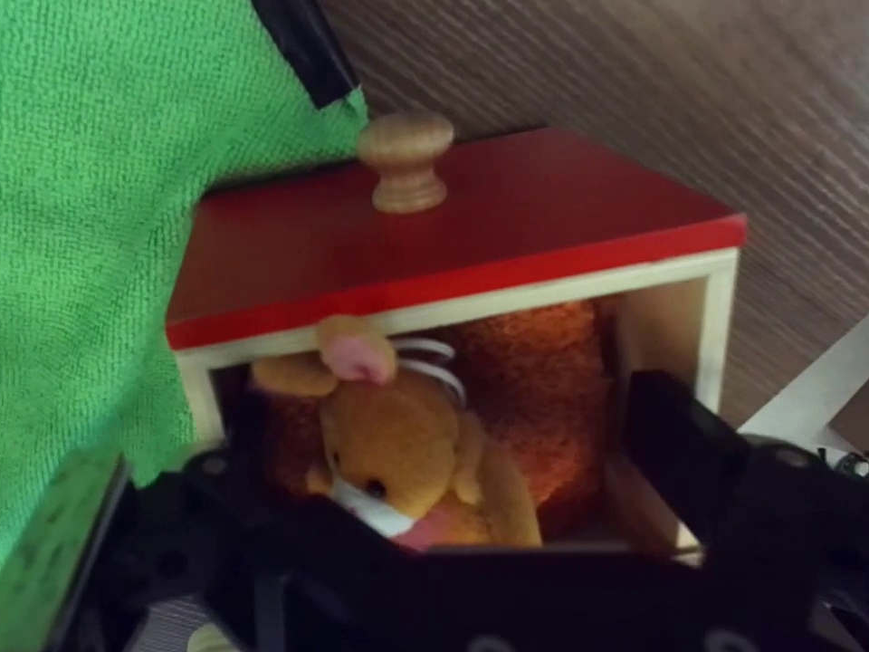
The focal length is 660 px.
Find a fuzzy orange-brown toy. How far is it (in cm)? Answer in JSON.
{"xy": [528, 363], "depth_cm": 17.3}
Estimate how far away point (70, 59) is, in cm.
18.6
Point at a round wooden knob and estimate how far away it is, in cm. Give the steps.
Pixel: (403, 141)
Opposite edges: (405, 113), (405, 213)
Apparent size = 213 − 113 = 100 px
True size ≈ 2.3 cm
Distance from the camera = focal length × true size / apparent size = 660 × 2.3 / 100 = 15.2 cm
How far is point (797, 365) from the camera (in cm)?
26.8
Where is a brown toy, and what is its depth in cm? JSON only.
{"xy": [415, 469], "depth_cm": 14.3}
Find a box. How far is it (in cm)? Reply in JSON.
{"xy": [560, 225], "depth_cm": 14.0}
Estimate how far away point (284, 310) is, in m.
0.130
